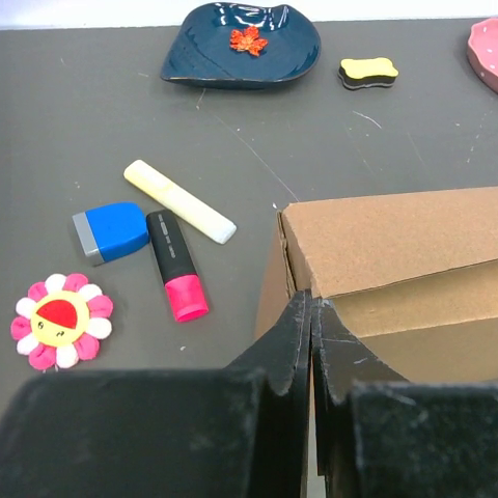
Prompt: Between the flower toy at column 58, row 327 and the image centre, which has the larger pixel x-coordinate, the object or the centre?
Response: the centre

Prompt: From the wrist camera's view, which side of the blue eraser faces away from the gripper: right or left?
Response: left

